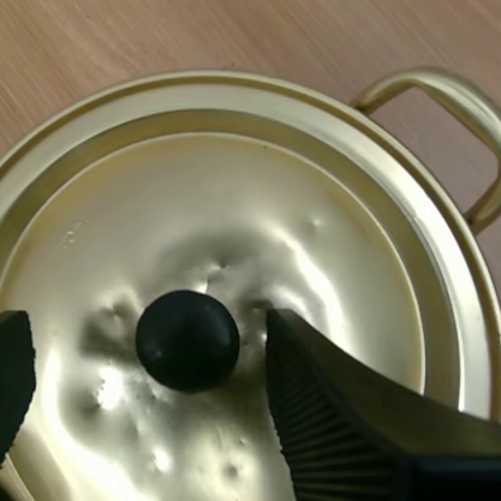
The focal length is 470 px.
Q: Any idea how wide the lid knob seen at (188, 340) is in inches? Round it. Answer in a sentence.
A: It measures about 1 inch.
